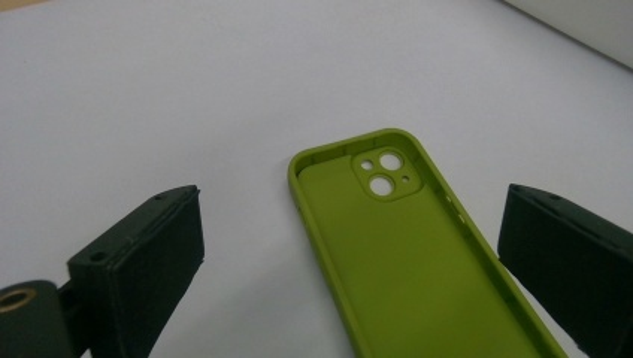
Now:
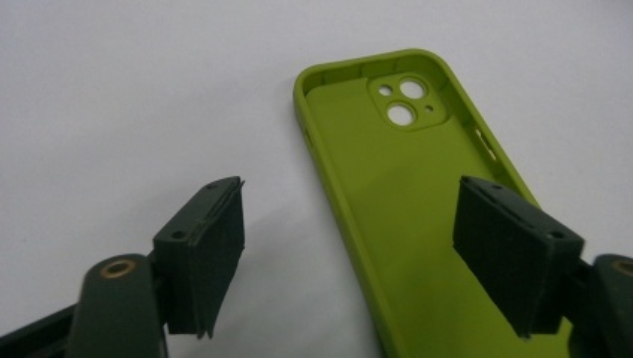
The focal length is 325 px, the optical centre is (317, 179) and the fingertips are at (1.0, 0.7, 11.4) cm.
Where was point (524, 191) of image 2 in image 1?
[490, 253]
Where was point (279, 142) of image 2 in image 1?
[277, 218]
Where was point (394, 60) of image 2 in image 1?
[373, 138]
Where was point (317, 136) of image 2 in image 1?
[306, 209]
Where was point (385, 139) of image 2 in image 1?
[368, 209]
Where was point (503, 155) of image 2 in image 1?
[470, 220]
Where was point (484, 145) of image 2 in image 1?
[454, 210]
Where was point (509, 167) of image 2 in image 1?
[475, 231]
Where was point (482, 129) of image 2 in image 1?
[450, 196]
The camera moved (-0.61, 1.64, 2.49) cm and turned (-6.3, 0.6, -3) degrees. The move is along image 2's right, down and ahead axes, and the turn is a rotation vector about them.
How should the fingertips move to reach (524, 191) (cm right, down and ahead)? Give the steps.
Match in image 1: (490, 253)
Lens distortion: small
With the camera's turn undone = (490, 253) rotated by (6.3, -0.6, 3) degrees = (479, 224)
Parallax in x = 479 - 524 = -45 px
Pixels from centre = 479 - 317 = 162 px
Depth = (focal length * move right - pixels from centre * move ahead) / parallax = (325 * (-0.61) - 162 * 2.49) / (-45) = (-198.25 - 403.38) / (-45) = -601.63 / (-45) = 13.4 cm
Right of the camera = (x - centre x) * depth / focal length = (524 - 317) * 13.4 / 325 = 8.5 cm
Down from the camera = (y - centre y) * depth / focal length = (191 - 179) * 13.4 / 325 = 0.5 cm
From the fingertips = (right, down, depth) - fingertips = (8.5, 0.5, 13.4) - (1.0, 0.7, 11.4) = (7.5, -0.2, 2.0) cm
Is that point where the fingertips would close? no
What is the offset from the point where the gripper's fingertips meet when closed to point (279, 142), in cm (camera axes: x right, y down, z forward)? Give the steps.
Match in image 1: (277, 218)
Lens distortion: small
With the camera's turn undone = (277, 218) rotated by (6.3, -0.6, 3) degrees = (273, 180)
Parallax in y = 180 - 142 = 38 px
Pixels from centre = 180 - 179 = 1 px
Depth = (focal length * move down - pixels from centre * move ahead) / parallax = (325 * 1.64 - 1 * 2.49) / 38 = (533 - 2.49) / 38 = 530.51 / 38 = 14.0 cm
Right of the camera = (x - centre x) * depth / focal length = (279 - 317) * 14.0 / 325 = -1.6 cm
Down from the camera = (y - centre y) * depth / focal length = (142 - 179) * 14.0 / 325 = -1.6 cm
From the fingertips = (right, down, depth) - fingertips = (-1.6, -1.6, 14.0) - (1.0, 0.7, 11.4) = (-2.6, -2.3, 2.6) cm
Is that point where the fingertips would close? no
